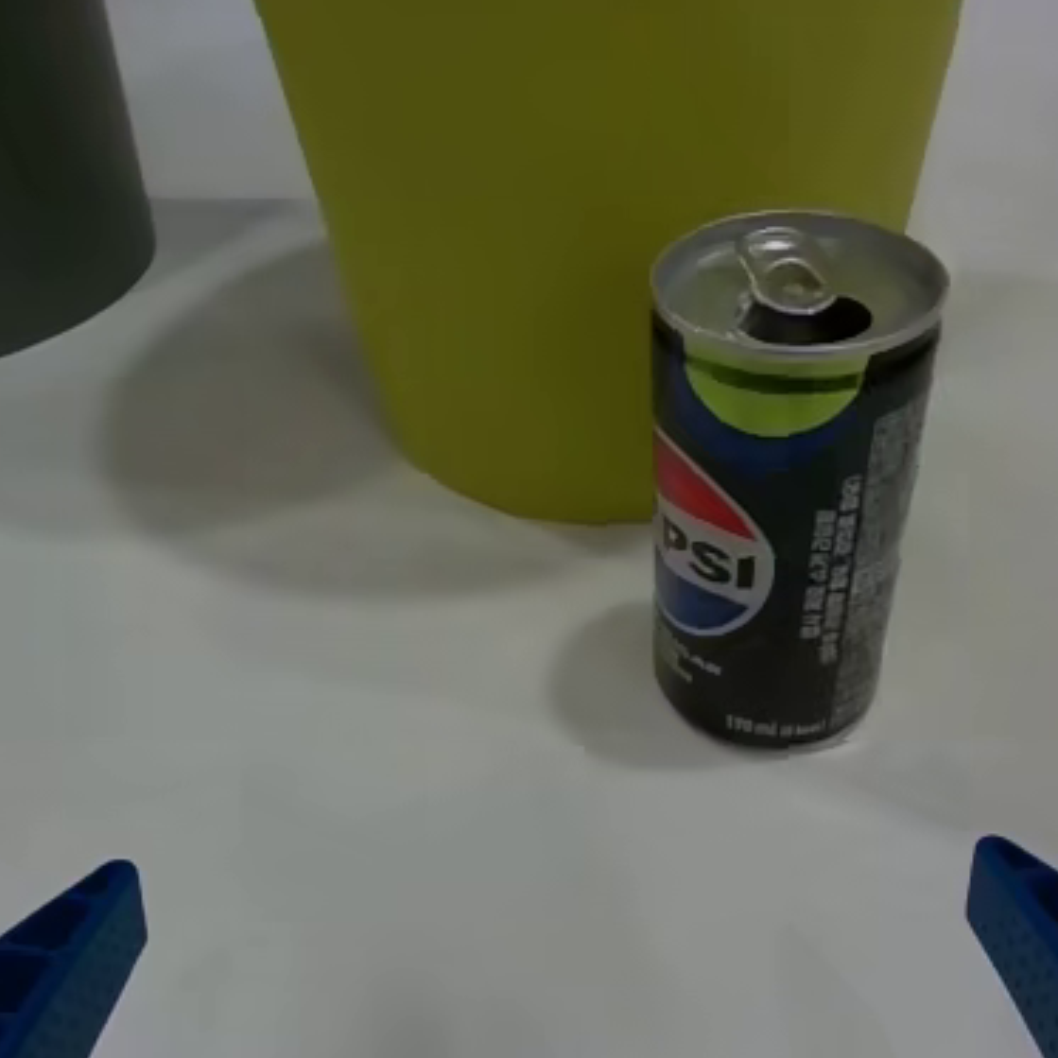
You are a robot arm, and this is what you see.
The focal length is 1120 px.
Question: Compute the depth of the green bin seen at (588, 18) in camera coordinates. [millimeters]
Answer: Roughly 211 millimeters.

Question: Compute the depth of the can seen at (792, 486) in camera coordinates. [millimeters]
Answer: Roughly 195 millimeters.

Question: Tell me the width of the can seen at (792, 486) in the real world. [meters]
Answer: Roughly 0.048 meters.

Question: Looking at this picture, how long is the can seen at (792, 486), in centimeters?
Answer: Roughly 11.1 centimeters.

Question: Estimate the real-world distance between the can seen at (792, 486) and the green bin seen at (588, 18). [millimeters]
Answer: Roughly 98 millimeters.

